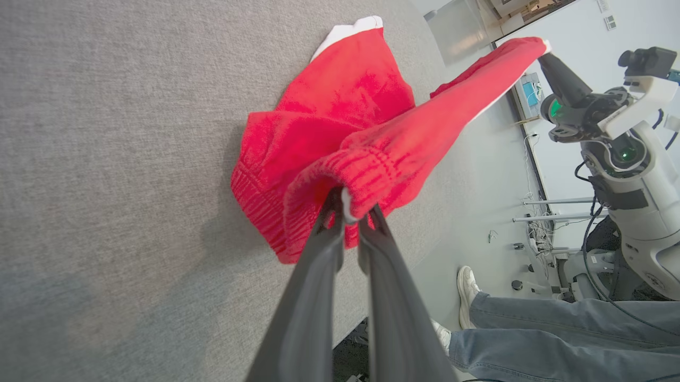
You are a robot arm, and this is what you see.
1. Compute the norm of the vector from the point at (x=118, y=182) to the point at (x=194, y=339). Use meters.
0.092
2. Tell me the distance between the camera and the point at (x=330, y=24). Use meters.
0.274
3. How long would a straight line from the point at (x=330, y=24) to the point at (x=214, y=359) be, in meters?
0.308
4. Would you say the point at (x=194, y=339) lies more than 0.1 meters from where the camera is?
Yes
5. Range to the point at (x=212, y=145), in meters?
0.157
